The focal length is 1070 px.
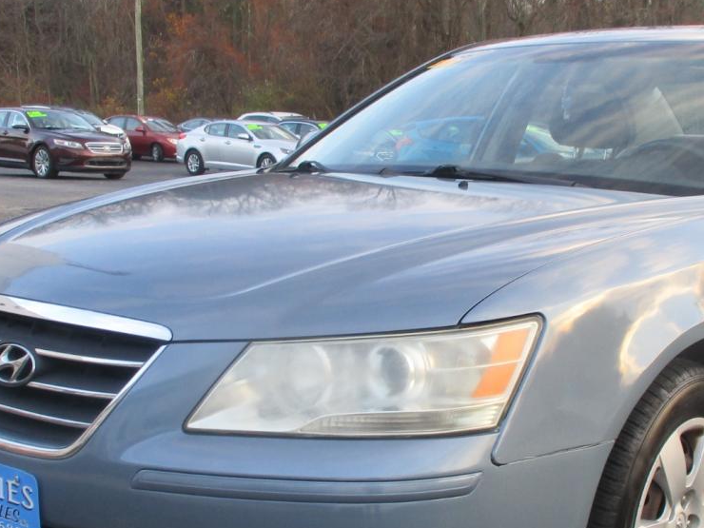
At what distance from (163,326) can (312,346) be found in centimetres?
29

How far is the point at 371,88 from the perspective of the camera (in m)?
35.2

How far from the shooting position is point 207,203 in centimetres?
286

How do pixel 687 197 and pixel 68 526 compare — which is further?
pixel 687 197

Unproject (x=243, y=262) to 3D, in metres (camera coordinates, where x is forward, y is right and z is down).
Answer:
(2.21, -0.22, 0.00)

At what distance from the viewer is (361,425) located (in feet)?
6.09

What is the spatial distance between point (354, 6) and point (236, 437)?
117 ft

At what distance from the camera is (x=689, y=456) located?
2.30m

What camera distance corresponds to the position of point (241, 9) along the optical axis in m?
47.9

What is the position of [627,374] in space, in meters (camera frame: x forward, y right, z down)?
(2.05, 0.54, 0.22)

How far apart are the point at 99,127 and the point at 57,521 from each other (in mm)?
24356

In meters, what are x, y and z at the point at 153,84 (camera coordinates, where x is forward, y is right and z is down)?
(51.09, -9.11, -8.27)

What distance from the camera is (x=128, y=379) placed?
6.58 feet

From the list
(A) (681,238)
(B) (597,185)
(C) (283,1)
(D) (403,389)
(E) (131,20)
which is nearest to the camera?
(D) (403,389)

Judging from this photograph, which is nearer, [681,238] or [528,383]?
[528,383]

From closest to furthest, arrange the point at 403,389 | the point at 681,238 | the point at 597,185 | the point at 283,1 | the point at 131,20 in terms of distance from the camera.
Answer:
the point at 403,389 → the point at 681,238 → the point at 597,185 → the point at 283,1 → the point at 131,20

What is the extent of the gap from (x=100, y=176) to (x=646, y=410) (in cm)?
2485

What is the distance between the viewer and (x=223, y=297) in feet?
6.72

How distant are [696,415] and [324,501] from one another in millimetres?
924

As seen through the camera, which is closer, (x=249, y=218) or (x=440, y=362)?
(x=440, y=362)

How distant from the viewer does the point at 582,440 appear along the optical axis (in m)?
1.96

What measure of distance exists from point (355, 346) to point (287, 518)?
1.06ft

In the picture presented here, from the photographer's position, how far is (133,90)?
51182 mm
